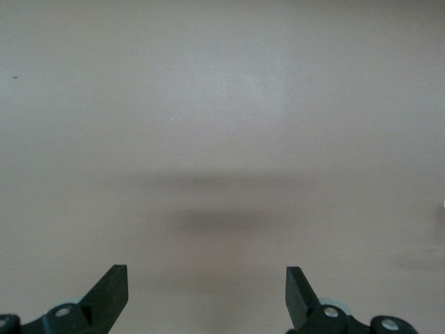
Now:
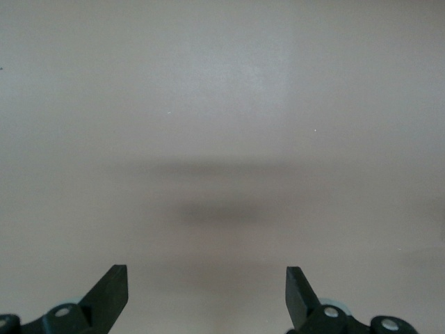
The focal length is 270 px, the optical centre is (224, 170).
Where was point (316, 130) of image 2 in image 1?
[312, 135]
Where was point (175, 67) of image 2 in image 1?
[179, 76]
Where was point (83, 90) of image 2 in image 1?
[92, 98]
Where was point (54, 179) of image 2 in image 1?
[62, 182]
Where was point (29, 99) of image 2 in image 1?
[40, 106]
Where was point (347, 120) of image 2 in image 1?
[342, 126]
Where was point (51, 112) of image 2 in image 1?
[61, 118]
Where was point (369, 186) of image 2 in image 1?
[364, 189]
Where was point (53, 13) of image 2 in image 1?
[66, 26]
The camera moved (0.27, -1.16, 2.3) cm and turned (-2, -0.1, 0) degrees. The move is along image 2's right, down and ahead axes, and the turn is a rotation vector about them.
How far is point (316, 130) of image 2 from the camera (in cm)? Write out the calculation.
Match in image 1: (312, 135)
Lens distortion: small
Without the rotation = (312, 135) rotated by (2, 0.1, 0) degrees = (313, 125)
Shift in y = 125 - 130 = -5 px, too small to triangulate
Depth ≈ 50.0 cm
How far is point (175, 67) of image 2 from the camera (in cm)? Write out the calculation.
Match in image 1: (179, 76)
Lens distortion: small
Without the rotation = (179, 76) rotated by (2, 0.1, 0) degrees = (179, 65)
Shift in x = 179 - 175 = 4 px, too small to triangulate
Depth ≈ 47.8 cm
